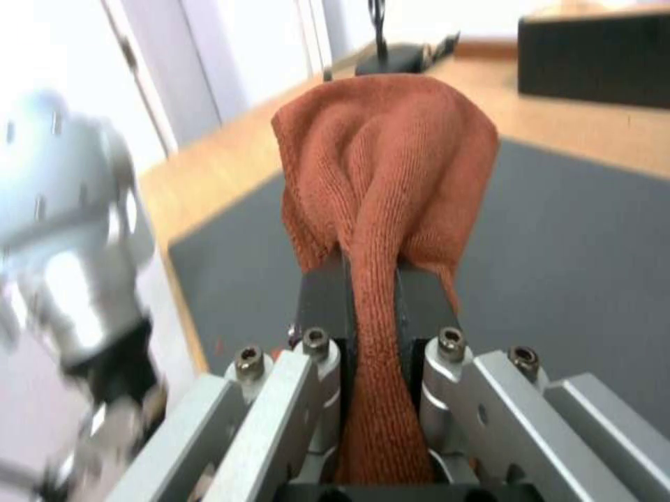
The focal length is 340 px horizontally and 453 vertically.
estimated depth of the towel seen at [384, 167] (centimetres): 13.7
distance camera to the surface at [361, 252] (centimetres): 11.9
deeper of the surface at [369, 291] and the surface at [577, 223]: surface at [577, 223]
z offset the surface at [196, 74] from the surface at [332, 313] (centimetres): 81.7
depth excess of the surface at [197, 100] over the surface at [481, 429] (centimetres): 84.7
